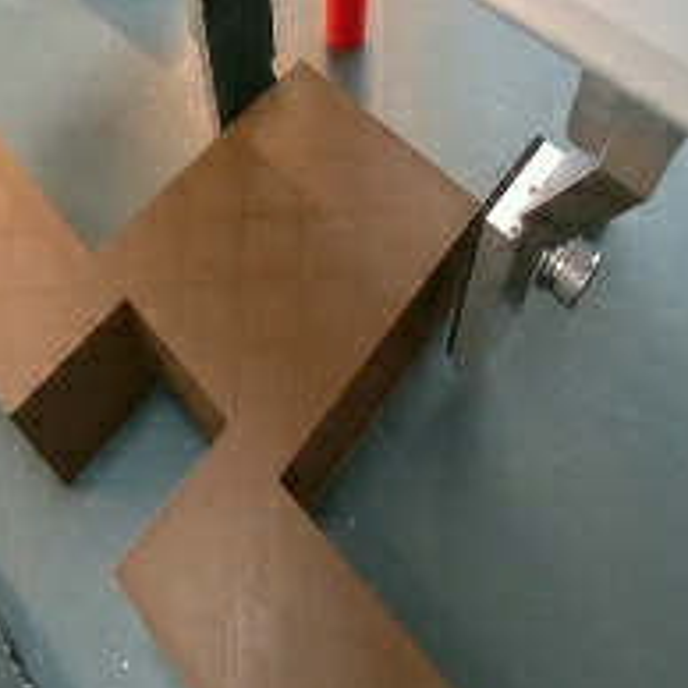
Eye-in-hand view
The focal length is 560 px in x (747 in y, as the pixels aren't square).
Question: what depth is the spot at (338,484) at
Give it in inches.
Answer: 5.4

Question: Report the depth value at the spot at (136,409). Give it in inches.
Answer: 5.6

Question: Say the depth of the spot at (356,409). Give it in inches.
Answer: 5.0

